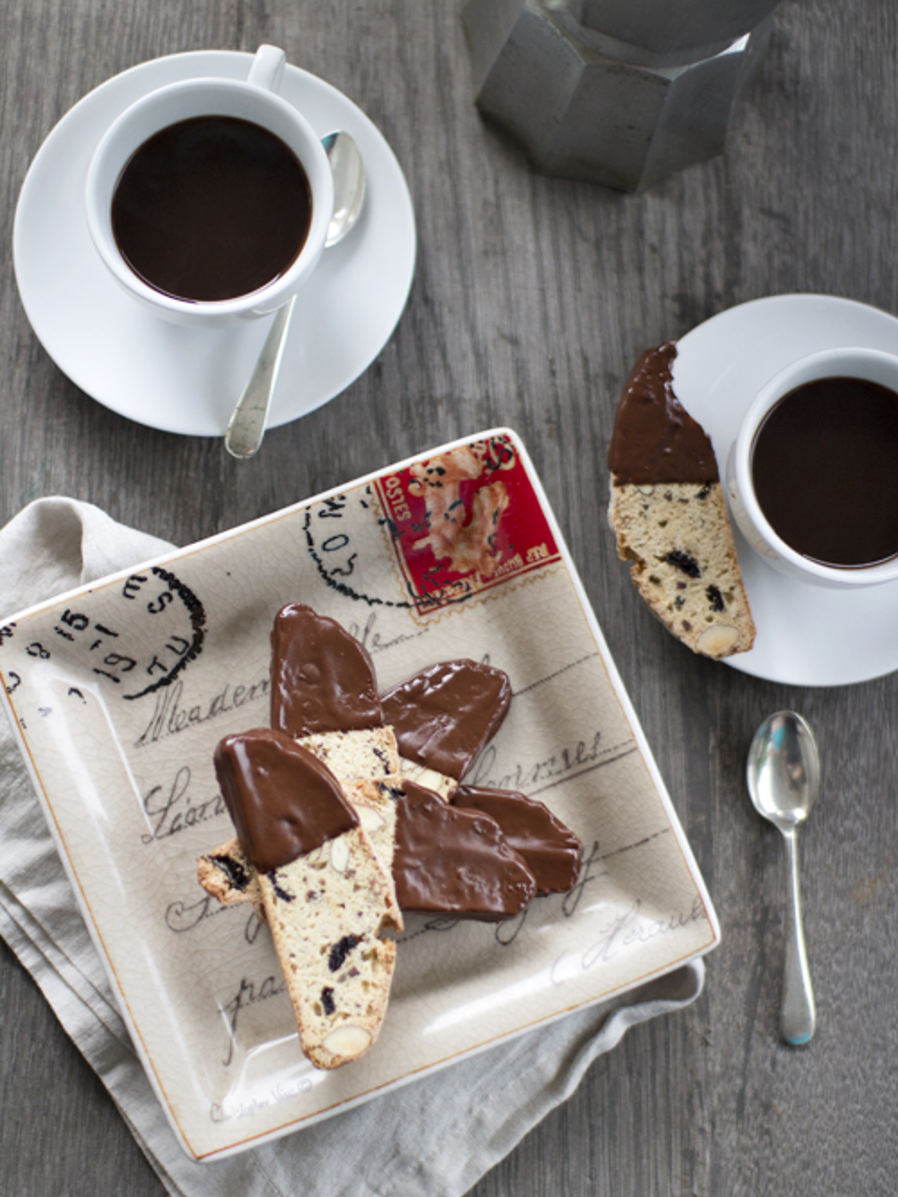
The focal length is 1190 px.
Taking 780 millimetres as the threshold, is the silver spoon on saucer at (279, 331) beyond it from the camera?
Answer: No
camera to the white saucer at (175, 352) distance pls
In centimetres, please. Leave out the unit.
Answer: 41
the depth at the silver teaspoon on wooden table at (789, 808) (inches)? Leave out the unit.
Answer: 18
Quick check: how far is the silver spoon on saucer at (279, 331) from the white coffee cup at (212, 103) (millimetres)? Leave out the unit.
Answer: 75
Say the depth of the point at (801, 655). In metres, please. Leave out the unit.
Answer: 0.42
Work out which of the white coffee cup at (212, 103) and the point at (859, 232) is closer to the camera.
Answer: white coffee cup at (212, 103)
